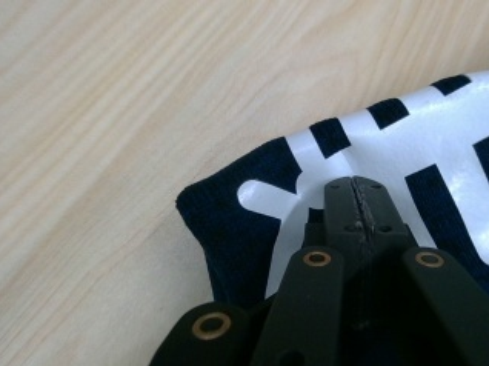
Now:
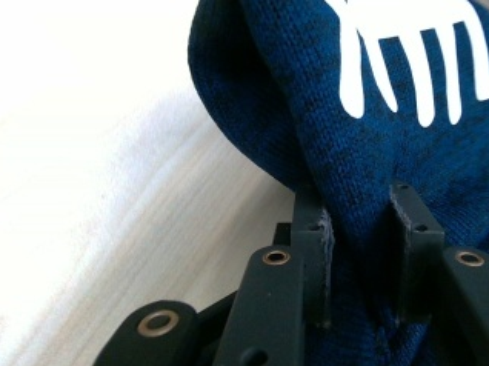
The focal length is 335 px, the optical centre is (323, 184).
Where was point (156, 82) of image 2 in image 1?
[216, 144]
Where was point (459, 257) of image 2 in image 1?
on the gripper
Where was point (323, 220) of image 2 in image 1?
on the gripper
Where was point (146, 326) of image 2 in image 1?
on the gripper
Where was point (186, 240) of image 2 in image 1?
hidden
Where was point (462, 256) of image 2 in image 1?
on the gripper
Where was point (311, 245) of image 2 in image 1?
on the gripper
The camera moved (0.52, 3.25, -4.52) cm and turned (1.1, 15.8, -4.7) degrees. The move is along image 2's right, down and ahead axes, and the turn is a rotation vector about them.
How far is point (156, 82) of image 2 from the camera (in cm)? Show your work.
Match in image 1: (216, 144)
Lens distortion: small
Without the rotation = (216, 144) rotated by (-1.1, -15.8, 4.7) degrees = (106, 131)
Shift in x = 106 - 156 = -50 px
Pixels from centre = 106 - 323 = -217 px
Depth = (focal length * move right - pixels from centre * move ahead) / shift = (335 * 0.52 - (-217) * (-4.52)) / (-50) = (174.2 - 980.84) / (-50) = -806.64 / (-50) = 16.1 cm
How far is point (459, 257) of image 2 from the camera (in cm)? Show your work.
Match in image 1: it moves with the camera, so can't triangulate
Depth ≈ 7.2 cm
